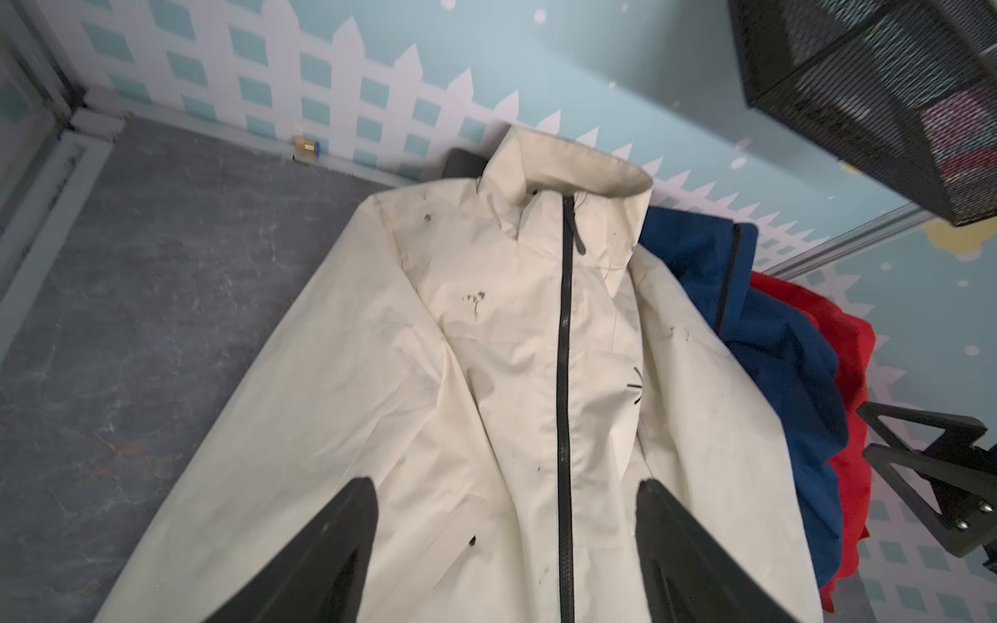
distance from fingertips to the zipper near (569, 230)? A rough figure will do. Say it as you would aloud.

Three hundred thirty-nine millimetres.

